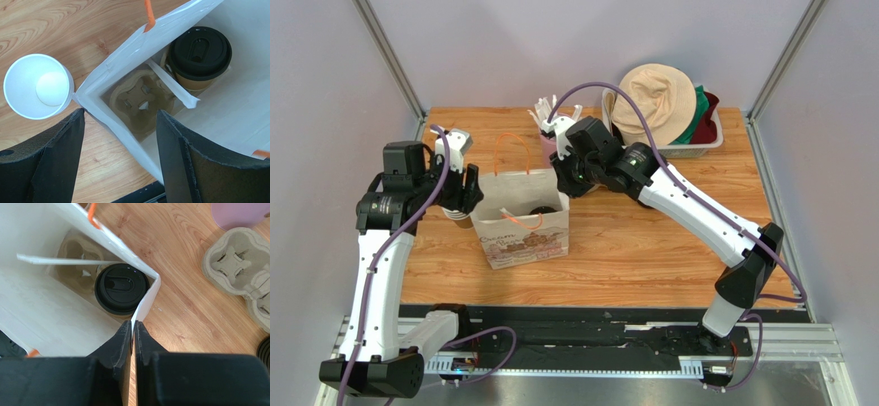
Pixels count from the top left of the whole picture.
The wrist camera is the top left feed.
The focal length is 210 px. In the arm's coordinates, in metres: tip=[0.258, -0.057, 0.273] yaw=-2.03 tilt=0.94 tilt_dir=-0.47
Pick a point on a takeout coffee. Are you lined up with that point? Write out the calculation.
Takeout coffee: at (198, 53)
Where the gripper would land, going straight down: (118, 107)
Gap right in the picture ~ 0.115 m
Gap up in the picture ~ 0.081 m
Picture right, in the arm's axes = (cos(yaw), sin(yaw)) = (cos(-2.03), sin(-2.03)) = (-0.443, -0.896)
Picture up, in the arm's axes = (-sin(yaw), cos(yaw)) = (0.896, -0.443)
Move = gap right * picture right + gap up * picture up = 0.115 * (-0.443, -0.896) + 0.081 * (0.896, -0.443) = (0.022, -0.139) m
Target = tip + move = (0.258, -0.057) + (0.022, -0.139) = (0.280, -0.196) m
Distance to move = sqrt(0.022**2 + (-0.139)**2) = 0.141 m
Lined up (within 0.02 m)? 0.141 >= 0.02, so no
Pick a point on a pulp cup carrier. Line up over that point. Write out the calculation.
Pulp cup carrier: at (139, 99)
Where the gripper would land, going straight down: (118, 107)
Gap right in the picture ~ 0.038 m
Gap up in the picture ~ 0.015 m
Picture right, in the arm's axes = (cos(yaw), sin(yaw)) = (cos(-2.03), sin(-2.03)) = (-0.443, -0.896)
Picture up, in the arm's axes = (-sin(yaw), cos(yaw)) = (0.896, -0.443)
Move = gap right * picture right + gap up * picture up = 0.038 * (-0.443, -0.896) + 0.015 * (0.896, -0.443) = (-0.003, -0.041) m
Target = tip + move = (0.258, -0.057) + (-0.003, -0.041) = (0.255, -0.098) m
Distance to move = sqrt((-0.003)**2 + (-0.041)**2) = 0.041 m
Already lined up (within 0.02 m)? 0.041 >= 0.02, so no
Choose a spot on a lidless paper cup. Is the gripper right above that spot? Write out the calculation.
Lidless paper cup: at (39, 86)
Where the gripper would land, going straight down: (118, 107)
Gap right in the picture ~ -0.141 m
Gap up in the picture ~ 0.036 m
Picture right, in the arm's axes = (cos(yaw), sin(yaw)) = (cos(-2.03), sin(-2.03)) = (-0.443, -0.896)
Picture up, in the arm's axes = (-sin(yaw), cos(yaw)) = (0.896, -0.443)
Move = gap right * picture right + gap up * picture up = -0.141 * (-0.443, -0.896) + 0.036 * (0.896, -0.443) = (0.095, 0.110) m
Target = tip + move = (0.258, -0.057) + (0.095, 0.110) = (0.353, 0.053) m
Distance to move = sqrt(0.095**2 + 0.110**2) = 0.145 m
Lined up (within 0.02 m)? 0.145 >= 0.02, so no
